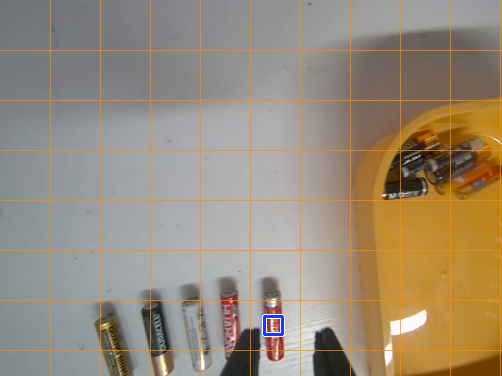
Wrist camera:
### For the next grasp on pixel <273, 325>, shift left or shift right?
Left.

